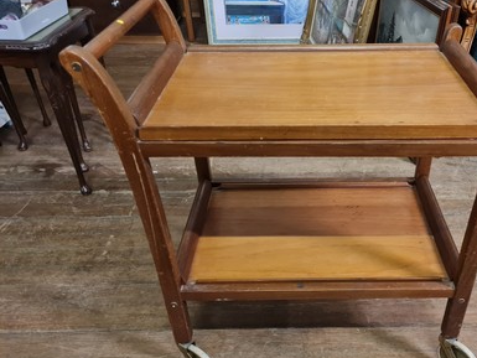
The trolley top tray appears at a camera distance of 4.0 feet.
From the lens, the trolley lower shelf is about 4.8 feet away.
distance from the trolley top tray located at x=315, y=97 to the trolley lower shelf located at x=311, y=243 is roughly 1.2 feet
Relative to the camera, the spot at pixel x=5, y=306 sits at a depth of 5.3 feet.
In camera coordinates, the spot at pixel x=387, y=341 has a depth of 5.1 feet.
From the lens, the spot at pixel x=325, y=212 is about 5.1 feet away.
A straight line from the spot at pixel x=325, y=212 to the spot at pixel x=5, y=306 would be 2.8 feet long.
